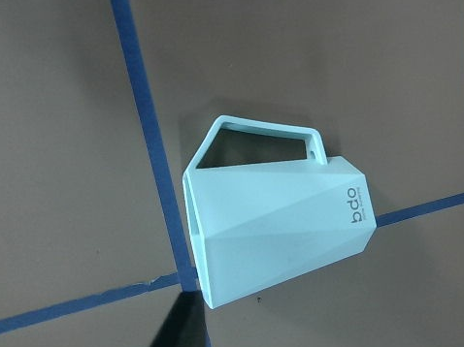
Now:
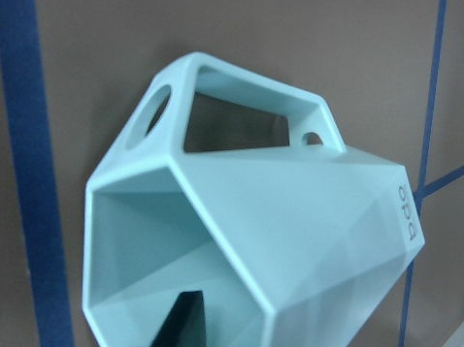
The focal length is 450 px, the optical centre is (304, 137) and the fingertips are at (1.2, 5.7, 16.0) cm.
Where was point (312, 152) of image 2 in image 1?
[299, 164]
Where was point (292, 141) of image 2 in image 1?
[307, 155]
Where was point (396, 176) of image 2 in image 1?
[346, 181]
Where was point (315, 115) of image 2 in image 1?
[312, 141]
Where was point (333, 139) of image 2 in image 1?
[319, 155]
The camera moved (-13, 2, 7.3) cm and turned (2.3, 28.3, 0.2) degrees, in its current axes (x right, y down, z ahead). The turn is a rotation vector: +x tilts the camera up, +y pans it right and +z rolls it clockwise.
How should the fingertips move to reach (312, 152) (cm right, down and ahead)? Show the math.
Same point in image 1: (299, 164)
Lens distortion: small
Without the rotation = (299, 164) rotated by (-2.3, -28.3, -0.2) degrees = (55, 188)
Shift in x = 55 − 312 = -257 px
Pixels from centre = 55 − 304 = -249 px
Depth = (focal length × move right − pixels from centre × move ahead) / shift = (450 × (-13) − (-249) × 7.3) / (-257) = (-5850 − (-1817.7)) / (-257) = -4032.3 / (-257) = 15.7 cm
Right of the camera = (x − centre x) × depth / focal length = (312 − 304) × 15.7 / 450 = 0.3 cm
Down from the camera = (y − centre y) × depth / focal length = (152 − 137) × 15.7 / 450 = 0.5 cm
From the fingertips = (right, down, depth) − fingertips = (0.3, 0.5, 15.7) − (1.2, 5.7, 16.0) = (-0.9, -5.2, -0.3) cm
If I closed now, would that point be between the fingertips? no
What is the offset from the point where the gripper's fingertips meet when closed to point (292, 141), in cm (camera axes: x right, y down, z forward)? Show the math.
Same point in image 1: (307, 155)
Lens distortion: small
Without the rotation = (307, 155) rotated by (-2.3, -28.3, -0.2) degrees = (65, 178)
Shift in x = 65 − 292 = -227 px
Pixels from centre = 65 − 304 = -239 px
Depth = (focal length × move right − pixels from centre × move ahead) / shift = (450 × (-13) − (-239) × 7.3) / (-227) = (-5850 − (-1744.7)) / (-227) = -4105.3 / (-227) = 18.1 cm
Right of the camera = (x − centre x) × depth / focal length = (292 − 304) × 18.1 / 450 = -0.5 cm
Down from the camera = (y − centre y) × depth / focal length = (141 − 137) × 18.1 / 450 = 0.2 cm
From the fingertips = (right, down, depth) − fingertips = (-0.5, 0.2, 18.1) − (1.2, 5.7, 16.0) = (-1.7, -5.5, 2.1) cm
If I closed now, would that point be between the fingertips? no
